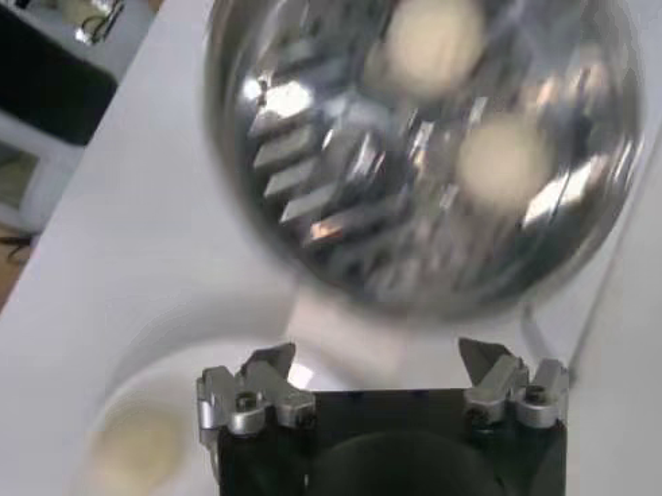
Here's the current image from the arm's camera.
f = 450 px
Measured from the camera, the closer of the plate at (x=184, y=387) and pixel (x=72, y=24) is the plate at (x=184, y=387).
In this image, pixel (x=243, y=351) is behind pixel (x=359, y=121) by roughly 110 millimeters.
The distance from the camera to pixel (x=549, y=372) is 169 millimeters.
